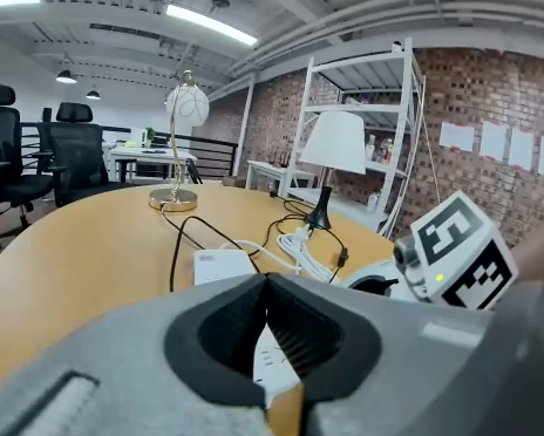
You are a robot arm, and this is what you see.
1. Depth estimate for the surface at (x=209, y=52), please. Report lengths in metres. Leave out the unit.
2.545
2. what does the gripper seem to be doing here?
it looks like it's working with the power strip and cords, maybe to plug in a lamp.
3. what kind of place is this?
an office-like room with brick walls
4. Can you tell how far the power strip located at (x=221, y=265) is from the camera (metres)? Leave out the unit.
0.266
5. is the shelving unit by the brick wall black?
no, it's white
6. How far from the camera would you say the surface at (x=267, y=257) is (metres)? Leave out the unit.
0.363
